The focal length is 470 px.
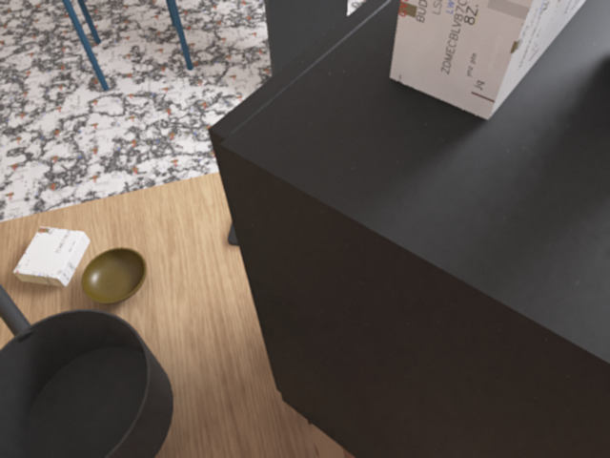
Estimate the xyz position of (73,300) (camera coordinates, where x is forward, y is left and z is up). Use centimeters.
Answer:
(72.1, 35.7, -11.0)

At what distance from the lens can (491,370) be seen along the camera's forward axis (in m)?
0.227

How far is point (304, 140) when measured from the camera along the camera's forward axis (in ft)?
0.796

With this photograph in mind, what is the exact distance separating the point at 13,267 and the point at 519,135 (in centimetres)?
78.8

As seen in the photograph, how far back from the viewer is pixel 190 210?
81.6 centimetres

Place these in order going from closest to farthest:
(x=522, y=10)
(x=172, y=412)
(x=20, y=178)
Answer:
1. (x=522, y=10)
2. (x=172, y=412)
3. (x=20, y=178)

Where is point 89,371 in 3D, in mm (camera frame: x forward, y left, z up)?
(650, 301, -198)

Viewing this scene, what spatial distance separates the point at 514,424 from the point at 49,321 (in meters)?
0.543

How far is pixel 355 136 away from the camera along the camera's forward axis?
9.57 inches

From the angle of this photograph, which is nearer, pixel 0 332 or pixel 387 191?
pixel 387 191

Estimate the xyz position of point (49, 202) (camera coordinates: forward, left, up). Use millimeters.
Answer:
(1696, 929, 95)

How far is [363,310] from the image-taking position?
27.1cm

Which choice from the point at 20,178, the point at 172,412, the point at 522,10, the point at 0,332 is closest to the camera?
the point at 522,10

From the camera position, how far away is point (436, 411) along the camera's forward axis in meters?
0.308

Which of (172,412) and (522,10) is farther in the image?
(172,412)

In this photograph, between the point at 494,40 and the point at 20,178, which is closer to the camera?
the point at 494,40

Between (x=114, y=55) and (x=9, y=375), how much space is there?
78.45 inches

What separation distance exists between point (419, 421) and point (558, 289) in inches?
7.55

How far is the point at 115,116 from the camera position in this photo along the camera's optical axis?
1958 millimetres

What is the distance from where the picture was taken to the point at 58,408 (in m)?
0.622

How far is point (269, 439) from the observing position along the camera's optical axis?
0.596 m

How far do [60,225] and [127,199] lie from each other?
0.117 meters

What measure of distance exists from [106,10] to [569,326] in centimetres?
281.1
